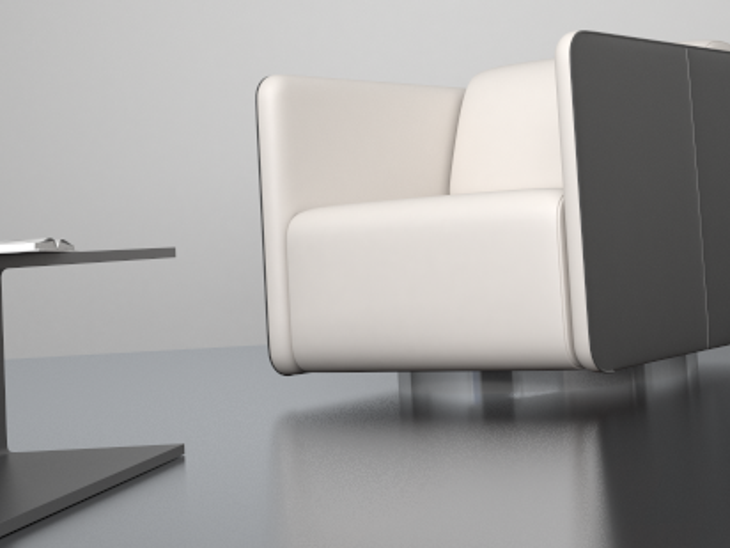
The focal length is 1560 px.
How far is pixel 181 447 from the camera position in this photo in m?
2.45

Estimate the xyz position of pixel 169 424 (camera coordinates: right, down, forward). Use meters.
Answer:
(-0.35, 0.27, 2.92)

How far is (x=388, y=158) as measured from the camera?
344 centimetres

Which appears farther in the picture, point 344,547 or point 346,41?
point 346,41

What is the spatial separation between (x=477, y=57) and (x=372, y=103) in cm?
162

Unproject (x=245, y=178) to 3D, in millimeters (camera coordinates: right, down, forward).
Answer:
(-389, -316, 5156)

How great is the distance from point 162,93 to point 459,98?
180cm

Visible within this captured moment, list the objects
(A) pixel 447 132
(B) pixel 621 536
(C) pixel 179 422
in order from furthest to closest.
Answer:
(A) pixel 447 132 → (C) pixel 179 422 → (B) pixel 621 536

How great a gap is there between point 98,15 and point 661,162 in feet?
9.23

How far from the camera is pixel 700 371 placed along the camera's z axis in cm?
317

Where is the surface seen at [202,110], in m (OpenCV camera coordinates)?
(-0.53, -0.54, 5.18)

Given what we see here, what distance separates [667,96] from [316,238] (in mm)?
742

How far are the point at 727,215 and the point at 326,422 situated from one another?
98 cm

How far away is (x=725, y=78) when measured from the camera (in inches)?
126

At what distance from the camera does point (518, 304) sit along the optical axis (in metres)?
2.82

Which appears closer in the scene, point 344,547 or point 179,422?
point 344,547

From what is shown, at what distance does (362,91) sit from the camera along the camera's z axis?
338 centimetres

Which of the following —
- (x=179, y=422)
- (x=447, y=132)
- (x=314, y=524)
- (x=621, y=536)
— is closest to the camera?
(x=621, y=536)

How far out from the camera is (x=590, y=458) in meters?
2.09

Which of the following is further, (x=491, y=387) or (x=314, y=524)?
(x=491, y=387)

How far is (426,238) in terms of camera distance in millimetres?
2935

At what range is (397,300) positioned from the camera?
2983 millimetres

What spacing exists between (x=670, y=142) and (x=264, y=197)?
823 millimetres
